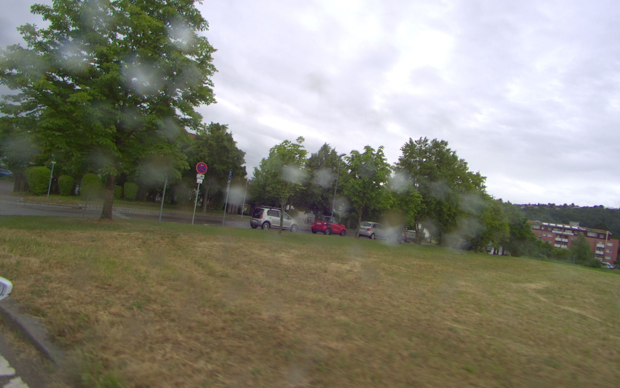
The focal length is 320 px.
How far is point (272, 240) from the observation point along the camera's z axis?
14.3 metres

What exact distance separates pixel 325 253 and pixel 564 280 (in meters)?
11.8

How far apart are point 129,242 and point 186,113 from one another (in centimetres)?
544

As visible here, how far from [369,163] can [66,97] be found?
17.7 metres

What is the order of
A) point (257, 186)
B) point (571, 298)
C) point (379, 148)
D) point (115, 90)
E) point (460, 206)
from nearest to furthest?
point (571, 298) → point (115, 90) → point (379, 148) → point (460, 206) → point (257, 186)

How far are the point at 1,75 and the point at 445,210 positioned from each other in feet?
95.6

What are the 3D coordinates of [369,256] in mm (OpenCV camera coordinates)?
(2399, 2141, 13199)

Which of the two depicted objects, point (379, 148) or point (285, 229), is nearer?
point (285, 229)

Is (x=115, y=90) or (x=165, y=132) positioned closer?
(x=115, y=90)

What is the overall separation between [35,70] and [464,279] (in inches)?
595

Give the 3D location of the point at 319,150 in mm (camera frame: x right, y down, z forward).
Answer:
(1197, -7047, 44576)

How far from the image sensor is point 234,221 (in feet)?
87.3

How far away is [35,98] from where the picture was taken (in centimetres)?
1052

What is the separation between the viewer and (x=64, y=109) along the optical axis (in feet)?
31.7

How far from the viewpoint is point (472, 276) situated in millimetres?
11839

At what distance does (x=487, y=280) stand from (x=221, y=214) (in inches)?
866

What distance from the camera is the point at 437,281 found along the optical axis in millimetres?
9515

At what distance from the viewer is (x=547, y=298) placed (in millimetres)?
9247

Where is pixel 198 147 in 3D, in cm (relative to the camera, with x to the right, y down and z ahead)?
(-878, -411, 2470)

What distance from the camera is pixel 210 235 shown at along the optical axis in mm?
11671

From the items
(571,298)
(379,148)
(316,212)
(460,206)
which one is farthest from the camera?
(316,212)

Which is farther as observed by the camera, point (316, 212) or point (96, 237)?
point (316, 212)

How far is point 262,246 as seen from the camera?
1062 cm
